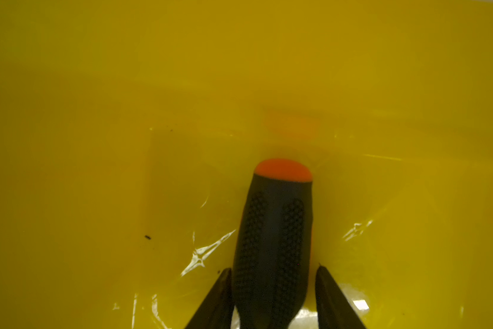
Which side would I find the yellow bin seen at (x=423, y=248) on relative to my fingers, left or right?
right
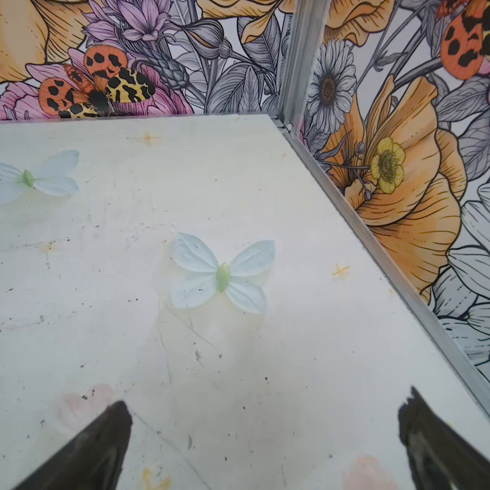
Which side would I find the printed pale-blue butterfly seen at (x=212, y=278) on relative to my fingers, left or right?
left
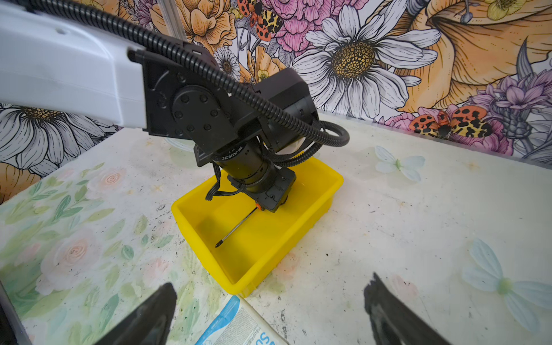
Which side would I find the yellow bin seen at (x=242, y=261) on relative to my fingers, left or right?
left
